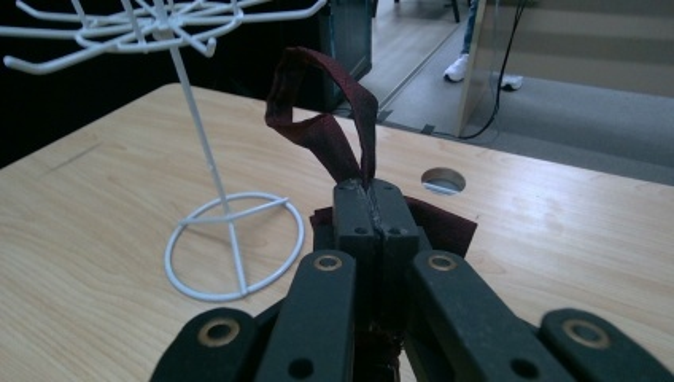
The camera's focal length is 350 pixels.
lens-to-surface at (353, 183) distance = 118 mm
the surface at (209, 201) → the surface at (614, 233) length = 413 mm
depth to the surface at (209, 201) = 392 mm
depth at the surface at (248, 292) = 296 mm
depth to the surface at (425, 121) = 1720 mm
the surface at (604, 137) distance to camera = 1532 mm
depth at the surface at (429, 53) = 2393 mm
